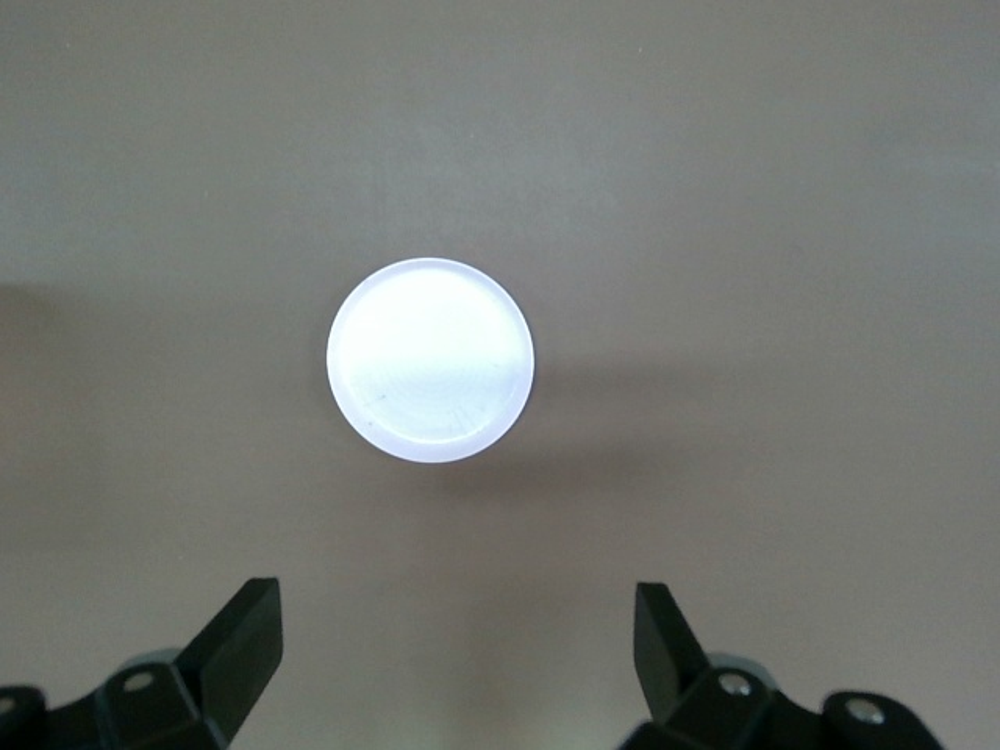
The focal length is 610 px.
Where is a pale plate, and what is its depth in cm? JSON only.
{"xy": [432, 360], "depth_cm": 55.5}
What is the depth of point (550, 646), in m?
0.601
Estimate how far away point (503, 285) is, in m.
0.547
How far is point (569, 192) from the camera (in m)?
0.534
